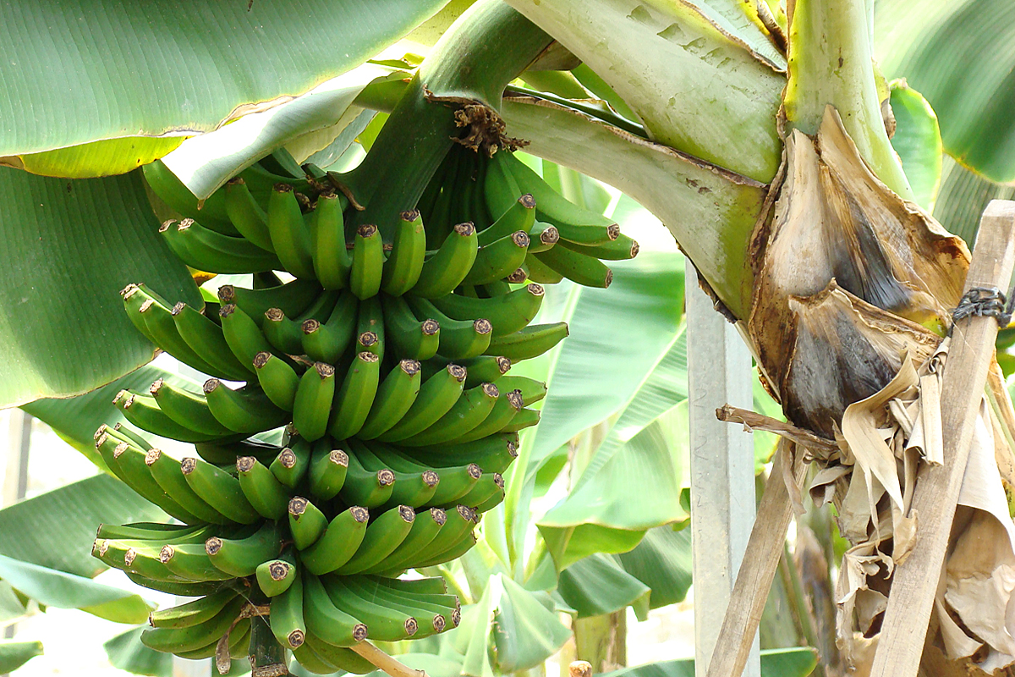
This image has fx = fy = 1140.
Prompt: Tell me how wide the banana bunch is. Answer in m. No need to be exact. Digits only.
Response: 0.7

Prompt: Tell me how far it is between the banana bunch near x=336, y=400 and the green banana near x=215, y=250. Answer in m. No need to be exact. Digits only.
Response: 0.3

